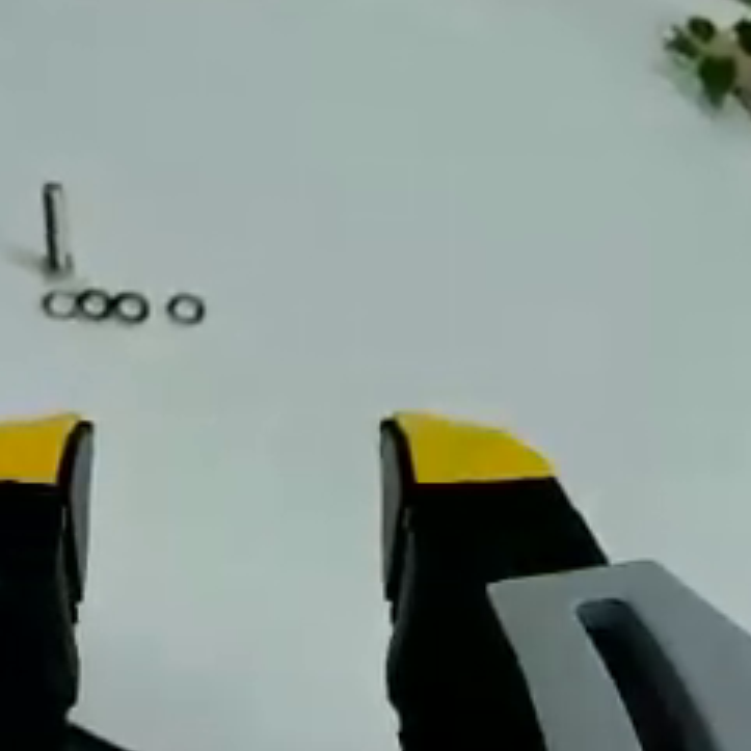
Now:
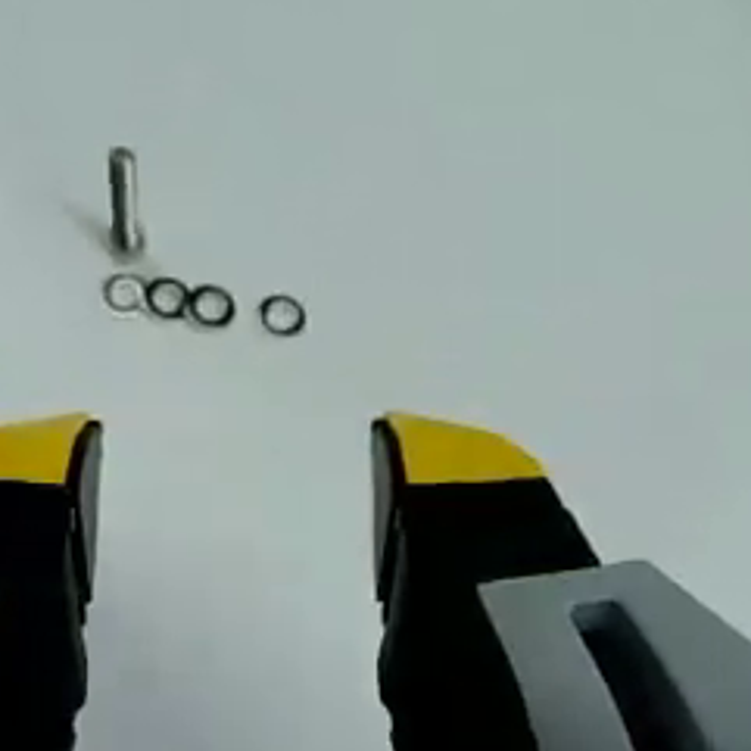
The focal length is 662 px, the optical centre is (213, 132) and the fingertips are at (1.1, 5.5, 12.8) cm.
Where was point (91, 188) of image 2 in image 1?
[26, 225]
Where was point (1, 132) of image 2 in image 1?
out of view
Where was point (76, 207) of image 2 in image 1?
[12, 246]
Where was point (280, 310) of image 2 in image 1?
[185, 305]
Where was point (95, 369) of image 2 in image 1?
[42, 366]
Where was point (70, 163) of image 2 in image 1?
[4, 212]
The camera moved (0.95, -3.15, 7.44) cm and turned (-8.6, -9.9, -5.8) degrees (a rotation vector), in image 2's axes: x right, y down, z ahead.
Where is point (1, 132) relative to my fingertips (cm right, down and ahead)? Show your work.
In image 1: out of view, so can't triangulate
Depth ≈ 29.5 cm
Right of the camera ≈ -9.8 cm
Down from the camera ≈ 0.0 cm
Offset = (right, down, depth) - fingertips = (-9.8, 0.0, 29.5) - (1.1, 5.5, 12.8) = (-10.9, -5.5, 16.7) cm
If I closed now, would that point be between the fingertips? no
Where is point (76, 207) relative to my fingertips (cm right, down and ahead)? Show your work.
In image 1: (12, 246)
Lens distortion: small
Without the rotation = (12, 246) rotated by (8.6, 9.9, 5.8) degrees = (129, 129)
Parallax in y = 129 - 207 = -78 px
Pixels from centre = 129 - 132 = -3 px
Depth = (focal length * move down - pixels from centre * move ahead) / parallax = (662 * (-3.15) - (-3) * 7.44) / (-78) = (-2085.3 - (-22.32)) / (-78) = -2062.98 / (-78) = 26.4 cm
Right of the camera ≈ -5.6 cm
Down from the camera ≈ 3.1 cm
Offset = (right, down, depth) - fingertips = (-5.6, 3.1, 26.4) - (1.1, 5.5, 12.8) = (-6.7, -2.4, 13.6) cm
If I closed now, would that point be between the fingertips? no
